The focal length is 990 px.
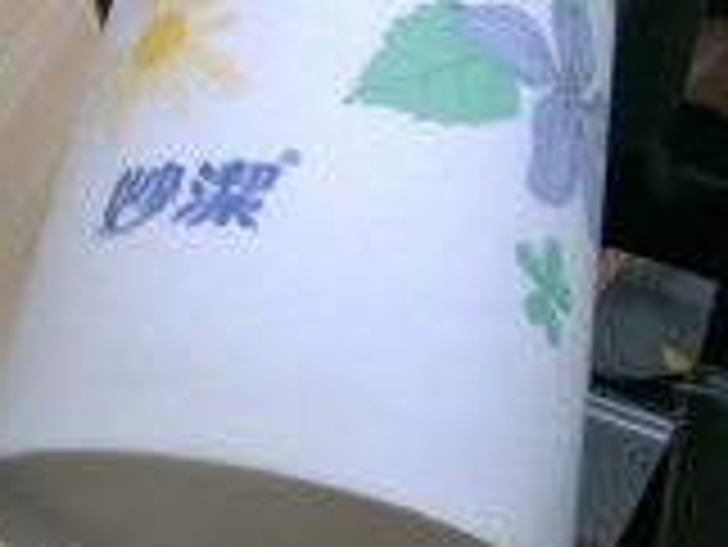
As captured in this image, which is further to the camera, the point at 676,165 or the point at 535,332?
the point at 676,165

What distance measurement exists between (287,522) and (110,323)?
0.019 m

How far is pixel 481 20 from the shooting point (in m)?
0.087

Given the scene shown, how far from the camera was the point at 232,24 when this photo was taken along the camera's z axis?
81mm

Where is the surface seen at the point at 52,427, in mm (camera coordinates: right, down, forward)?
(-23, 11, 68)

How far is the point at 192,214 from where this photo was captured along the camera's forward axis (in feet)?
0.233

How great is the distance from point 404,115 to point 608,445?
1.353 meters

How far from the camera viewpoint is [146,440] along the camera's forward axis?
6.5 cm

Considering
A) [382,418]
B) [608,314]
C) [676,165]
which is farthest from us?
[608,314]

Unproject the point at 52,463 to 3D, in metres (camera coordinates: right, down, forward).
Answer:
(-0.023, 0.014, 0.069)

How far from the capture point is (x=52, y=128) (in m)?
0.331

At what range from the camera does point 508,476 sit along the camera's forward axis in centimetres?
7.1

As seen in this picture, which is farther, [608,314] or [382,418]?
[608,314]

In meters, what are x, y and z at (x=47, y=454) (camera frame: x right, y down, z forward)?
(-0.023, 0.013, 0.068)

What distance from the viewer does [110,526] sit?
0.080 meters

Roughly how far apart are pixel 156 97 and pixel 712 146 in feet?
1.102

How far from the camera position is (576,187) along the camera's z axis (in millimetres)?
85

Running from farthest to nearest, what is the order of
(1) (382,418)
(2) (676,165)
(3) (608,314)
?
(3) (608,314), (2) (676,165), (1) (382,418)

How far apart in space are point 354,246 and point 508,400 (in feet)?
0.051

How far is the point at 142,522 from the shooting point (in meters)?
0.078
